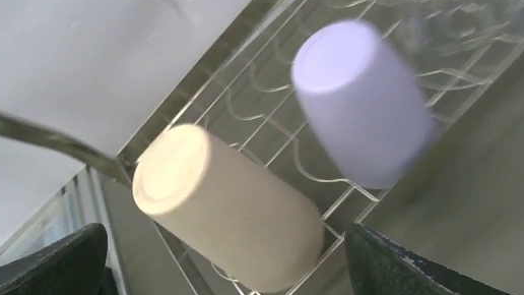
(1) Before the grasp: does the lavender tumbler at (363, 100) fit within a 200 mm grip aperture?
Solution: Yes.
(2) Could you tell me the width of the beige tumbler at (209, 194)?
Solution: About 71 mm, judging by the image.
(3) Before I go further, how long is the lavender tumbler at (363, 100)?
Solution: I make the lavender tumbler at (363, 100) about 113 mm.
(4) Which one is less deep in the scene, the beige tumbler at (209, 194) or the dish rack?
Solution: The beige tumbler is the nearer one.
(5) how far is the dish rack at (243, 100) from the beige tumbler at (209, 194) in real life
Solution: Approximately 296 mm.
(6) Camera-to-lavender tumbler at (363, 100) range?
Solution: It's 231 mm away.
